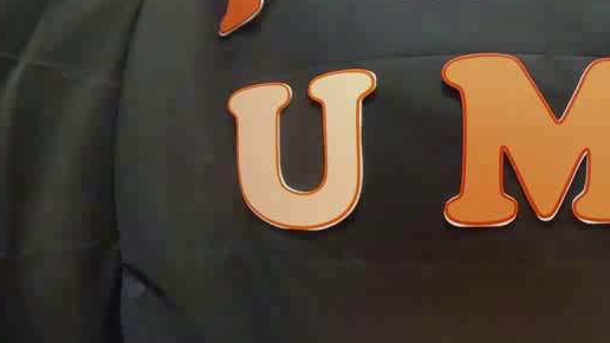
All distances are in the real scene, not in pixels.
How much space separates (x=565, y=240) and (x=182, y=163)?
2.481 ft

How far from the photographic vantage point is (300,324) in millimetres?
690

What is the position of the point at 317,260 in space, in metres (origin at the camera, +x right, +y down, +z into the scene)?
(0.017, 0.182, 0.677)

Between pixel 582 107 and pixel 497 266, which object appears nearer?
pixel 582 107

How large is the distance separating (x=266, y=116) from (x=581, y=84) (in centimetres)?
57.0

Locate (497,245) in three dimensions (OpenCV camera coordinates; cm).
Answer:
(30.7, 13.8, 54.4)

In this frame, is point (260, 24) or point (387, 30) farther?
point (260, 24)

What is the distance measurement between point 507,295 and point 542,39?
0.51 meters

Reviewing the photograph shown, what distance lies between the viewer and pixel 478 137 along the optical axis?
21.54 inches

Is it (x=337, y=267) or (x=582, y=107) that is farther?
(x=337, y=267)

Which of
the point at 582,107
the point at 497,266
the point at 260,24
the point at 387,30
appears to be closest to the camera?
the point at 582,107

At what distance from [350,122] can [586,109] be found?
403mm

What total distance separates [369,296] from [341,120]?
358 millimetres

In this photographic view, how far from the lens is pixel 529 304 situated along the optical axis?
0.52m

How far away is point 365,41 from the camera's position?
25.90 inches

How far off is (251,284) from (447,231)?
1.327 feet

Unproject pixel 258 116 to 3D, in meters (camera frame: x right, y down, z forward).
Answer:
(-0.097, -0.120, 0.743)

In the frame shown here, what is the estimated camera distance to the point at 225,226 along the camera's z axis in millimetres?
754

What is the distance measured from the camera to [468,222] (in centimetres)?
55.5

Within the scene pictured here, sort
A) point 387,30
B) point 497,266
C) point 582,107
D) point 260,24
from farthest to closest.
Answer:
point 260,24, point 387,30, point 497,266, point 582,107

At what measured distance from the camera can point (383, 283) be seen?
626 mm

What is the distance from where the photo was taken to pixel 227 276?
74.1cm

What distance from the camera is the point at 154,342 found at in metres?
0.70
